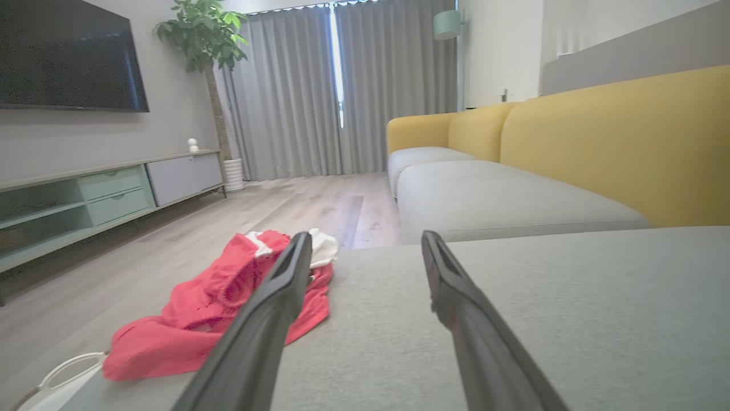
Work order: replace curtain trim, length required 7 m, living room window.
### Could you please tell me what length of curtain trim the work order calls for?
7 m

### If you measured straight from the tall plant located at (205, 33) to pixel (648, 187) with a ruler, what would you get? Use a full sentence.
In the real scene, the tall plant located at (205, 33) and pixel (648, 187) are separated by 11.3 feet, point to point.

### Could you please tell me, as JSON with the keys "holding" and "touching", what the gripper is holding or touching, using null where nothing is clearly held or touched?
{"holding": null, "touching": null}

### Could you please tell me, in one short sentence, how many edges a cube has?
A cube has twelve edges.

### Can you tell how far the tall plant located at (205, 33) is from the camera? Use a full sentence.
From where the picture was taken, the tall plant located at (205, 33) is about 8.6 feet away.

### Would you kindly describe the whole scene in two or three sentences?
This is a living room seen from low over a grey cushioned surface, with a crumpled pile of red and white fabric on the left and a yellow and grey sofa on the right. A low cabinet stands along the left wall beneath a dark screen, with a tall potted plant nearby. Grey curtains hang across the far end of the room.

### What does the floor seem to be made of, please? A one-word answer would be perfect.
Wood

